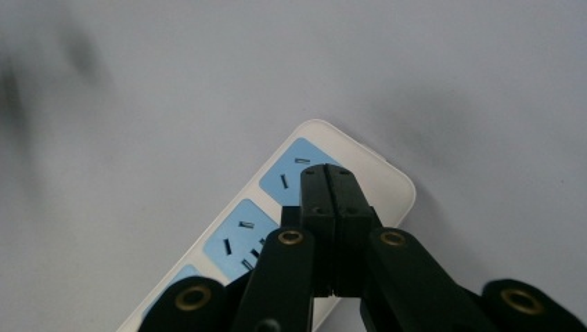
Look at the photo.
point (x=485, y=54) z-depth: 18.6 centimetres
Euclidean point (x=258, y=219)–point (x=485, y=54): 17.1 centimetres
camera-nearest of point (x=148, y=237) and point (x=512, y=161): point (x=512, y=161)
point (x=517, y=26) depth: 18.7 centimetres
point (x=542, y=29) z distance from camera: 18.3 centimetres
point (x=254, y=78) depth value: 21.5 centimetres
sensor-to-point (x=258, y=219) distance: 14.8 centimetres
